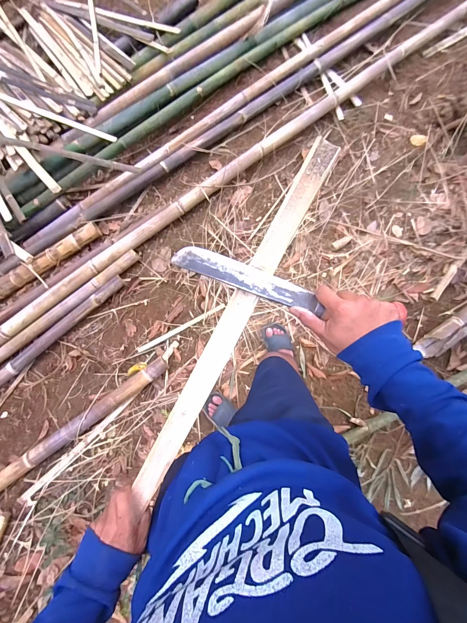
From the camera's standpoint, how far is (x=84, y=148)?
148.6cm

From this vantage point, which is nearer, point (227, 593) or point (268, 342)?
point (227, 593)

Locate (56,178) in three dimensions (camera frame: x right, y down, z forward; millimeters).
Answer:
(-835, -622, 1434)

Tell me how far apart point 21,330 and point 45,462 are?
58.7 cm

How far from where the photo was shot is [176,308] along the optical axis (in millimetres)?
1424

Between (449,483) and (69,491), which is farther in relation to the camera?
(69,491)

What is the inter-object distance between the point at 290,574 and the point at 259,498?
13.0cm

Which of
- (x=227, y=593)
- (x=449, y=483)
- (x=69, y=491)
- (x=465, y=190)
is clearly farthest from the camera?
(x=465, y=190)

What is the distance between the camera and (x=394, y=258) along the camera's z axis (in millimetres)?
1465

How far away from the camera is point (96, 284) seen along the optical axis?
54.06 inches

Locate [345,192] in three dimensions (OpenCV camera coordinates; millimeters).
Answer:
(585, -617, 1578)

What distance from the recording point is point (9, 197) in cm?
132.2

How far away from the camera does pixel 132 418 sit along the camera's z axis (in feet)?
4.305

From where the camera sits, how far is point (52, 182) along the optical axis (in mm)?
1364

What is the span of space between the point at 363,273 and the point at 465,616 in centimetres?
144.4

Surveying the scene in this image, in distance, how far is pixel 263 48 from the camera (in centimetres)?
163.3

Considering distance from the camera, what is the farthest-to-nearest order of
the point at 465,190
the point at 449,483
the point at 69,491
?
the point at 465,190, the point at 69,491, the point at 449,483

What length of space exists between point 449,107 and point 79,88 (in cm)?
193.9

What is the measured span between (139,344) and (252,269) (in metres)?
1.056

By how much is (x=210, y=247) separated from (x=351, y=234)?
715 millimetres

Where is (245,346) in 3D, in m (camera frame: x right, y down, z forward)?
(0.054, 0.169, 1.389)

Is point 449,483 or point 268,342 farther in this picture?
point 268,342

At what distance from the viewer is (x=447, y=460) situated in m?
0.315
